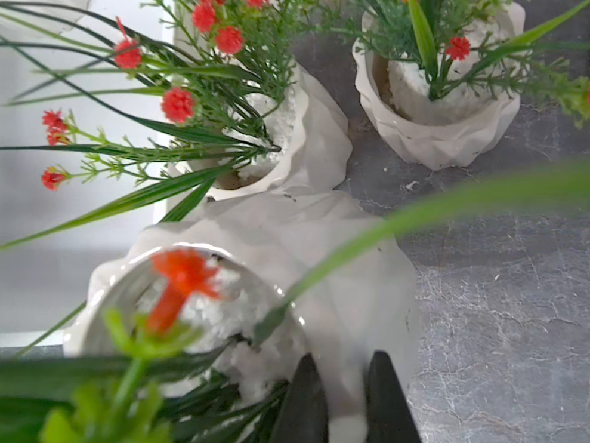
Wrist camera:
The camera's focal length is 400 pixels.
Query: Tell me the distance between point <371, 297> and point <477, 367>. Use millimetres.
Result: 171mm.
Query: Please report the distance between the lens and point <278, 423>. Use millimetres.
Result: 81mm.
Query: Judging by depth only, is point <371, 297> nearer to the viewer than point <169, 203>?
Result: Yes.
